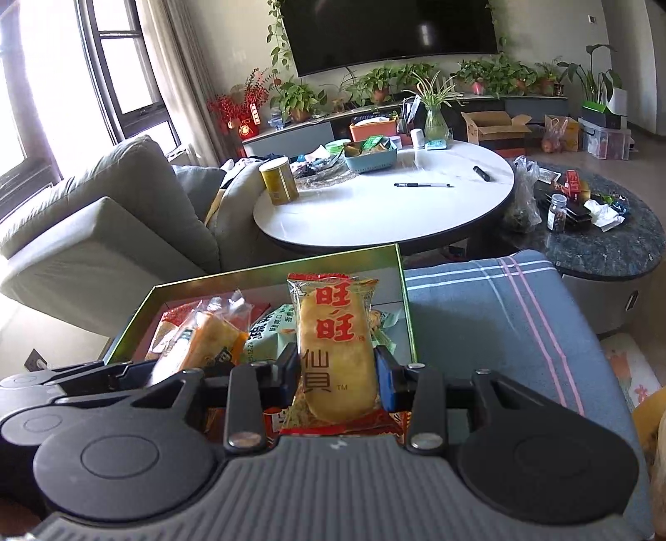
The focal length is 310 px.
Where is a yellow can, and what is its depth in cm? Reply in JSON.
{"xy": [276, 172], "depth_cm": 79.9}
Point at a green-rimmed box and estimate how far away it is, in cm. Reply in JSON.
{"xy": [262, 284], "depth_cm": 30.0}
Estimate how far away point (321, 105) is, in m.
2.025
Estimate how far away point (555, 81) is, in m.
1.656
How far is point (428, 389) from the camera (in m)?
0.077
